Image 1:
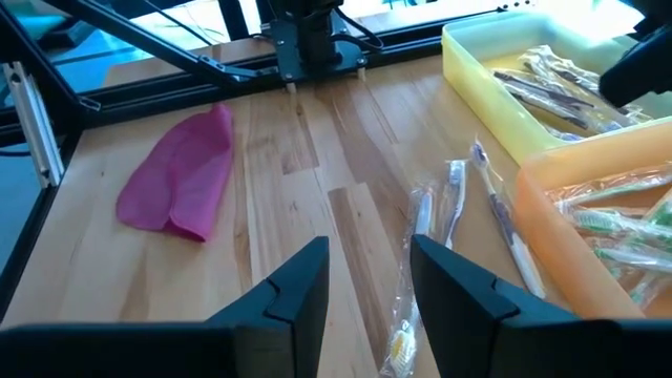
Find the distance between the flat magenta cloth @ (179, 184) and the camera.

Around 38.8 cm

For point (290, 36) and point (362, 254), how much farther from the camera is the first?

Around 23.4 cm

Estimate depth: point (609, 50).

Around 43.1 cm

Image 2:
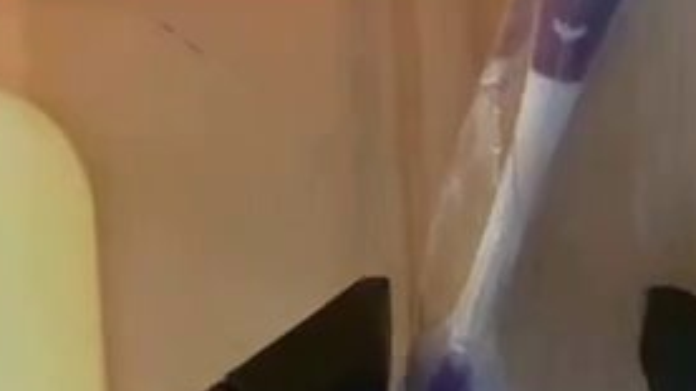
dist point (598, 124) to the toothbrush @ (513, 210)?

Around 1.5 cm

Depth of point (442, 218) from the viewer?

Around 10.1 cm

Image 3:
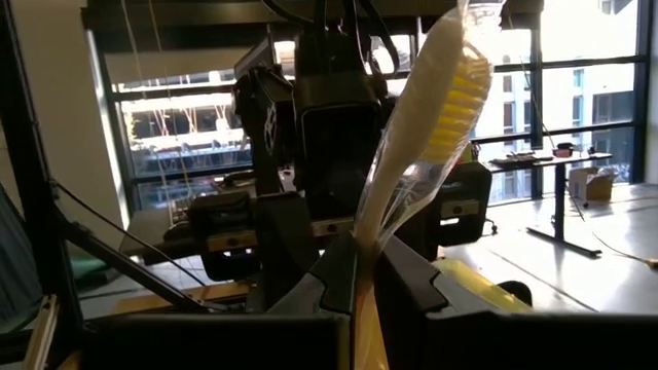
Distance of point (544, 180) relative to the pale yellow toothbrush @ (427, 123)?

Around 487.6 cm

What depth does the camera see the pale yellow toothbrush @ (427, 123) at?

Around 8.1 cm

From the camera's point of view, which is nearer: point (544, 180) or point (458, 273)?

Point (458, 273)

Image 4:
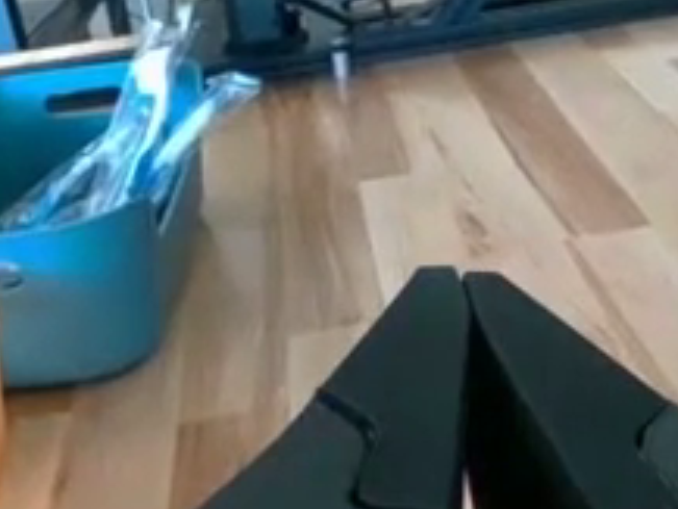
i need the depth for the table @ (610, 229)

Around 48.3 cm

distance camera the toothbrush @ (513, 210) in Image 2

Around 9.9 cm

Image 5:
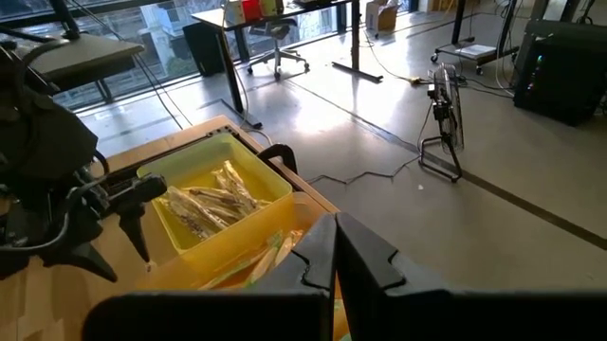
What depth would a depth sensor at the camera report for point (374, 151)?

Around 210.2 cm

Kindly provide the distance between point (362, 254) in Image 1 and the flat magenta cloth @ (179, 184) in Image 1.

Around 22.8 cm

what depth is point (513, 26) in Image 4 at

Around 74.9 cm

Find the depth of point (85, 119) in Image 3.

Around 293.0 cm

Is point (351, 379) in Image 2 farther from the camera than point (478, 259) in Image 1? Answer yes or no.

No

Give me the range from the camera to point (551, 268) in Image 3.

Around 247.1 cm

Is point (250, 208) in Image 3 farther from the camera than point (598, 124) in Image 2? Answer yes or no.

Yes

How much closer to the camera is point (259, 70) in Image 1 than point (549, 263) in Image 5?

81.2 cm

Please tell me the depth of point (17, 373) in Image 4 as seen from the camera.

Around 41.9 cm

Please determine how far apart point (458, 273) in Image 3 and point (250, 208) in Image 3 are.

Around 54.0 cm

